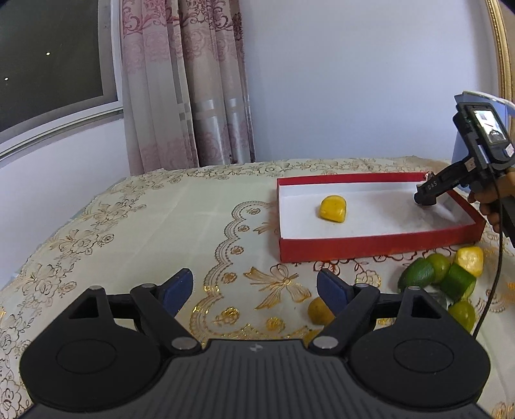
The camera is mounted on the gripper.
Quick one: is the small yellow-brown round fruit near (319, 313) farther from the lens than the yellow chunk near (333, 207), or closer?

closer

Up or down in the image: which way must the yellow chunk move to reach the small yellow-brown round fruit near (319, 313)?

down

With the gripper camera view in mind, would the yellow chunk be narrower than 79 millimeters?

Yes.

